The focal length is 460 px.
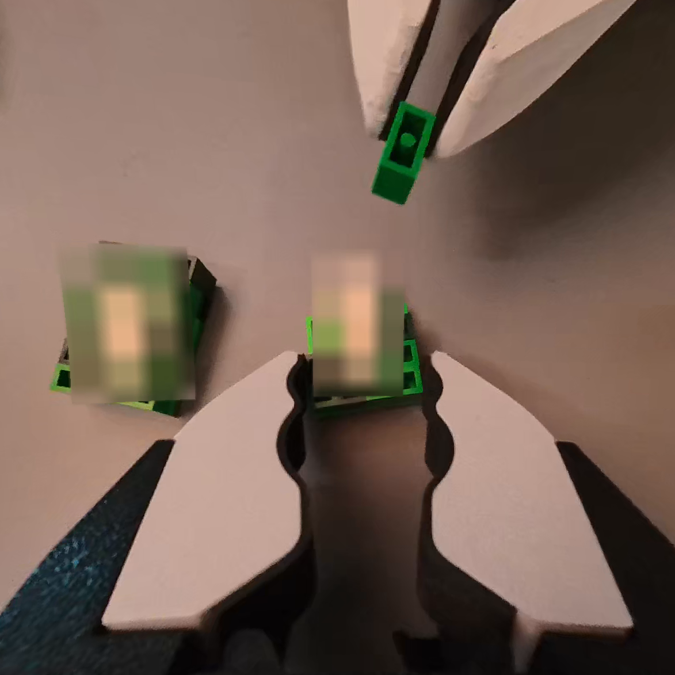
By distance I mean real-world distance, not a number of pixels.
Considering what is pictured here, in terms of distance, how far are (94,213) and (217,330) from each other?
0.068 meters

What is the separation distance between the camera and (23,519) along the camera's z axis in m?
0.142

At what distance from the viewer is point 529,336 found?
145 millimetres

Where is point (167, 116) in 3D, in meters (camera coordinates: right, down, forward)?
(-0.064, -0.081, 0.195)

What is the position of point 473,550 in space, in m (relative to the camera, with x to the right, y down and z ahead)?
(0.021, 0.034, 0.067)

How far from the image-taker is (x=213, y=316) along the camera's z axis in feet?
0.528

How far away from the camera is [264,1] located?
8.30 inches

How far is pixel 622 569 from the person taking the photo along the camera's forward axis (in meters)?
0.062

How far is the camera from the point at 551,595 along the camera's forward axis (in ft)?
0.195

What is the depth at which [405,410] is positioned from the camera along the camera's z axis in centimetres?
14.1

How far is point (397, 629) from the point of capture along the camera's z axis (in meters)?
0.118

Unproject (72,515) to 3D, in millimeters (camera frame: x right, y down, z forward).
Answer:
(-80, 56, 141)

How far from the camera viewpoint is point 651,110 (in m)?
0.171
